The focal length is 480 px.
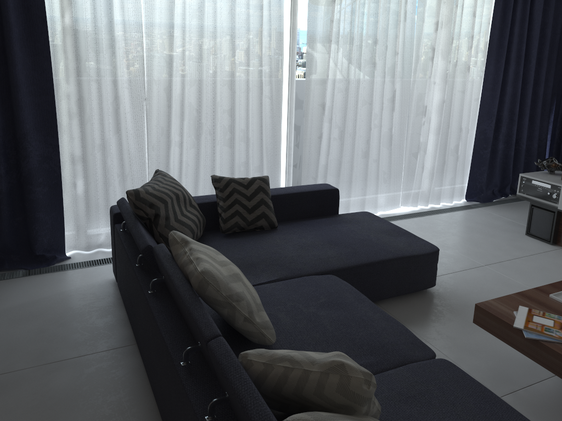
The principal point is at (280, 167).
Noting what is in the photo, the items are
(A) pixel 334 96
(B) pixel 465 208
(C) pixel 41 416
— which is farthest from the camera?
(B) pixel 465 208

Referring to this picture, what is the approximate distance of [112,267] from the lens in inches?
132

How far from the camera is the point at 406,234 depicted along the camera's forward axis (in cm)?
331

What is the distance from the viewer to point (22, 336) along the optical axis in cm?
252

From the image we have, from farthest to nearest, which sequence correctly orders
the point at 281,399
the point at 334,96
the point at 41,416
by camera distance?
the point at 334,96 → the point at 41,416 → the point at 281,399

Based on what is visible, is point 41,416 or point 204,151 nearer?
point 41,416

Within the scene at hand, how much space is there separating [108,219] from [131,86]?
0.99 meters

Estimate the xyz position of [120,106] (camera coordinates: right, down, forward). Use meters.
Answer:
(-1.14, -0.43, 3.44)

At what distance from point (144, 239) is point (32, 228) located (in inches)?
57.7

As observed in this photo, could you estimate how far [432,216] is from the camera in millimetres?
4623

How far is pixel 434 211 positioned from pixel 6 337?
375cm

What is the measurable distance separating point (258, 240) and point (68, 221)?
1.48 m

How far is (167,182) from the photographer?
286 centimetres

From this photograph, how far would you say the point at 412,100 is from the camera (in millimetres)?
4525

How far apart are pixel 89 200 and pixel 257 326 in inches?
82.0

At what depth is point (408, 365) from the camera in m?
1.89

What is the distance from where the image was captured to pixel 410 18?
432cm

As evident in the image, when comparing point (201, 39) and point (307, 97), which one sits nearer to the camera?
point (201, 39)

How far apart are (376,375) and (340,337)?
0.80 ft

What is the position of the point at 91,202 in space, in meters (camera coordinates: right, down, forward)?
(-1.37, 0.25, 3.51)

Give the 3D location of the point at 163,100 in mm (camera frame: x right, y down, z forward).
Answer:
(-870, -494, 3584)

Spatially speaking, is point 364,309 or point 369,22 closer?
point 364,309

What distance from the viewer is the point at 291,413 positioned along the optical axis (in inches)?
61.0
